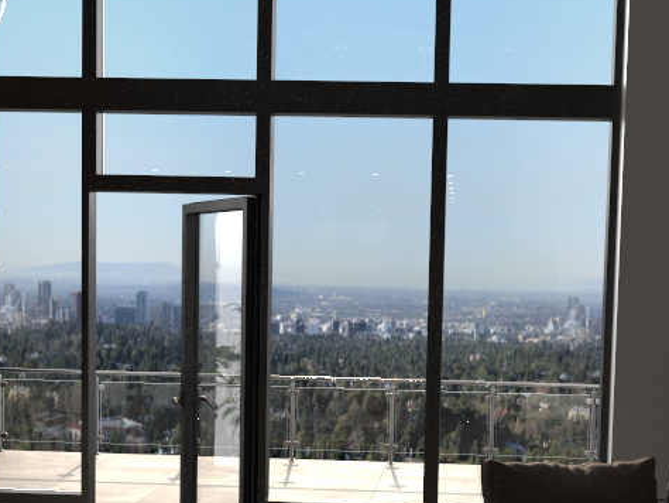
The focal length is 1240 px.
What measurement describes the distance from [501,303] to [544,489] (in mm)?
1593

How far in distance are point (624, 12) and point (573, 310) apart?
4.68 feet

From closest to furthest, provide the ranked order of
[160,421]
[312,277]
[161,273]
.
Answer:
[312,277]
[160,421]
[161,273]

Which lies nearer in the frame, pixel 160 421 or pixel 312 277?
pixel 312 277

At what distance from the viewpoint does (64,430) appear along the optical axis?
6276 mm

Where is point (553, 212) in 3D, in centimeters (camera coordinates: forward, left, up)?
(606, -107, 19)

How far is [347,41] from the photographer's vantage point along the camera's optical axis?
6188mm

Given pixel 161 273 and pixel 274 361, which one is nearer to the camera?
pixel 274 361

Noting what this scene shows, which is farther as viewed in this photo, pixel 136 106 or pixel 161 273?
pixel 161 273

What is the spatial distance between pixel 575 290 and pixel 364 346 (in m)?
1.07

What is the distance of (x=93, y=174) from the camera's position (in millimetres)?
6191

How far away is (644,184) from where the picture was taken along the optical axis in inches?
226

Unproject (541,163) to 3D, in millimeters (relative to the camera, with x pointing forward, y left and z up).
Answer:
(6074, -1010, 425)

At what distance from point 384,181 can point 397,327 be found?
2.35 ft

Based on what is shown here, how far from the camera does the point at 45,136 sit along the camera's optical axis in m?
6.33

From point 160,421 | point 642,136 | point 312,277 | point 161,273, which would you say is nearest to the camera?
point 642,136

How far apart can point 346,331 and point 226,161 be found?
1.02 m

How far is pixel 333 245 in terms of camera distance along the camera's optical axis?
6164 mm

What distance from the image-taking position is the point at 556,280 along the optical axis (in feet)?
19.8

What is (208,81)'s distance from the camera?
6144mm

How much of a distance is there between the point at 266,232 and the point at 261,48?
88cm

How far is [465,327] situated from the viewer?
6.09 m

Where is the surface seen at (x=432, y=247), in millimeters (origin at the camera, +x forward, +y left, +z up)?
(6008, -476, 14)
